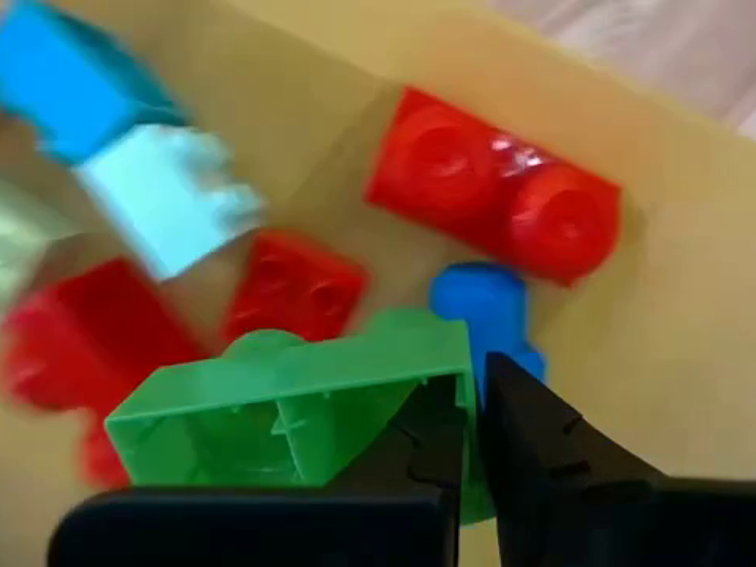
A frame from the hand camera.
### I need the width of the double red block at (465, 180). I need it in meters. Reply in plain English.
The breadth of the double red block at (465, 180) is about 0.027 m.

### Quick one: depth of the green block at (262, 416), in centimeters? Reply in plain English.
Looking through the camera, the green block at (262, 416) is about 9.8 cm away.

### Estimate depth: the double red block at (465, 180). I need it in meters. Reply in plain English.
The double red block at (465, 180) has a depth from the camera of 0.115 m.

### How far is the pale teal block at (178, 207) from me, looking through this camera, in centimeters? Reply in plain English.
The camera sees the pale teal block at (178, 207) at a depth of 12.0 cm.

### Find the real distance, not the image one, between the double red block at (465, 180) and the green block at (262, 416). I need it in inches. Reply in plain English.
Measured in 3D, the distance from the double red block at (465, 180) to the green block at (262, 416) is 2.6 in.

